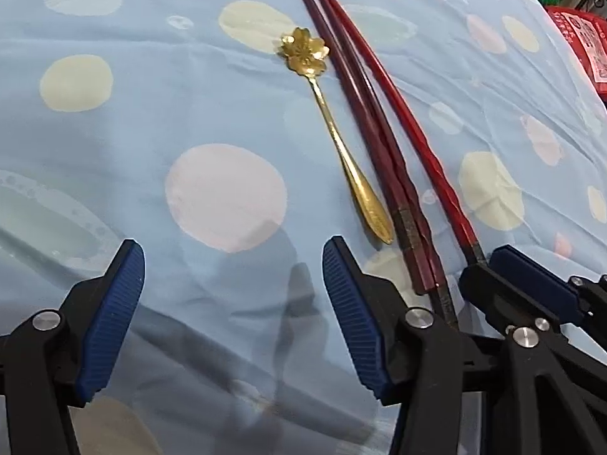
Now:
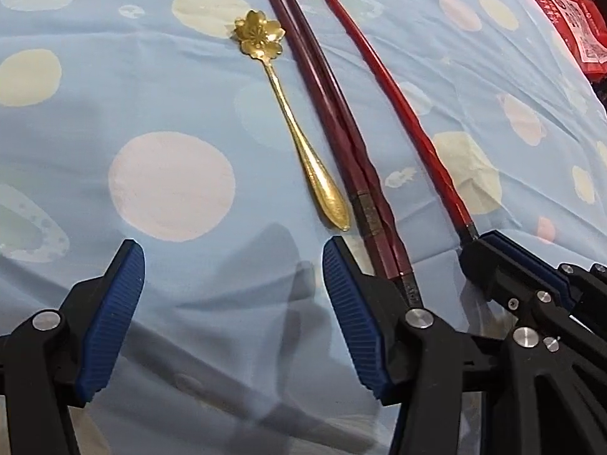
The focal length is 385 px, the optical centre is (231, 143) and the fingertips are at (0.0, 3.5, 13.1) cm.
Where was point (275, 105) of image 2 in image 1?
[321, 122]
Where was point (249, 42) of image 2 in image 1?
[295, 58]
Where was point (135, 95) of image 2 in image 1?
[188, 107]
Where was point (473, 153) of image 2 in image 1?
[499, 173]
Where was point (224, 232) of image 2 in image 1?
[279, 243]
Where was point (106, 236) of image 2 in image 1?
[163, 245]
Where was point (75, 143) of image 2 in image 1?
[128, 151]
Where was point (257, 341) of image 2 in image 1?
[306, 347]
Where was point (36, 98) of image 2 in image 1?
[88, 104]
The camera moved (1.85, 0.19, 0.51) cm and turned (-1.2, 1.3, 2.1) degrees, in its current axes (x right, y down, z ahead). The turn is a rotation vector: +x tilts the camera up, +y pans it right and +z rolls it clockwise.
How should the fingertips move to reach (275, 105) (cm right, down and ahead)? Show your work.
Same point in image 1: (321, 122)
Lens distortion: small
Corrected for the turn = (321, 122) rotated by (1.2, -1.3, -2.1) degrees = (311, 111)
Disparity in x = 311 - 275 = 36 px
Pixels from centre = 311 - 231 = 80 px
Depth = (focal length · move right - pixels from centre · move ahead) / disparity = (385 · 1.85 - 80 · 0.51) / 36 = (712.25 - 40.8) / 36 = 671.45 / 36 = 18.7 cm
Right of the camera = (x - centre x) · depth / focal length = (275 - 231) · 18.7 / 385 = 2.1 cm
Down from the camera = (y - centre y) · depth / focal length = (105 - 143) · 18.7 / 385 = -1.8 cm
From the fingertips = (right, down, depth) - fingertips = (2.1, -1.8, 18.7) - (0.0, 3.5, 13.1) = (2.1, -5.3, 5.6) cm
Between the fingers? no
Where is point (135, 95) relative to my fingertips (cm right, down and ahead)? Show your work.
Same point in image 1: (188, 107)
Lens distortion: small
Corrected for the turn = (188, 107) rotated by (1.2, -1.3, -2.1) degrees = (178, 101)
Disparity in x = 178 - 135 = 43 px
Pixels from centre = 178 - 231 = -53 px
Depth = (focal length · move right - pixels from centre · move ahead) / disparity = (385 · 1.85 - (-53) · 0.51) / 43 = (712.25 - (-27.03)) / 43 = 739.28 / 43 = 17.2 cm
Right of the camera = (x - centre x) · depth / focal length = (135 - 231) · 17.2 / 385 = -4.3 cm
Down from the camera = (y - centre y) · depth / focal length = (95 - 143) · 17.2 / 385 = -2.1 cm
From the fingertips = (right, down, depth) - fingertips = (-4.3, -2.1, 17.2) - (0.0, 3.5, 13.1) = (-4.3, -5.6, 4.1) cm
Between the fingers? no
